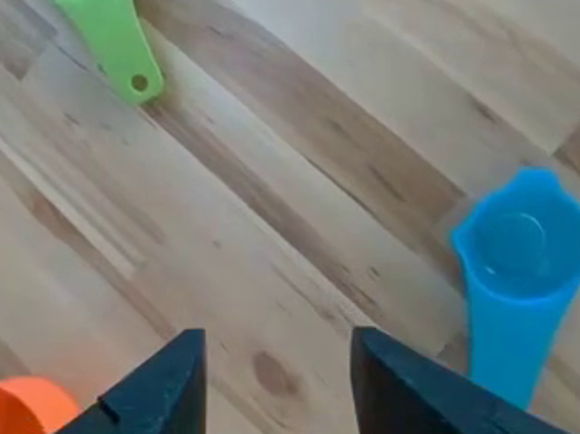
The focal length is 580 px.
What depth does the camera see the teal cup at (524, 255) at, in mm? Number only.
318
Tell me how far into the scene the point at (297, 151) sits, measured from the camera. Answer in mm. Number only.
353
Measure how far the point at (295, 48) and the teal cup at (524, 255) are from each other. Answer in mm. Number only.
178
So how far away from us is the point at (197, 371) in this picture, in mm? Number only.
86
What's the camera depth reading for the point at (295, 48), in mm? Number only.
358
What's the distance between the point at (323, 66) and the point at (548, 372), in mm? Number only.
215
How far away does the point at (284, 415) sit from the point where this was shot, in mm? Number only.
340
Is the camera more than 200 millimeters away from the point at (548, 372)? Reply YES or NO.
YES
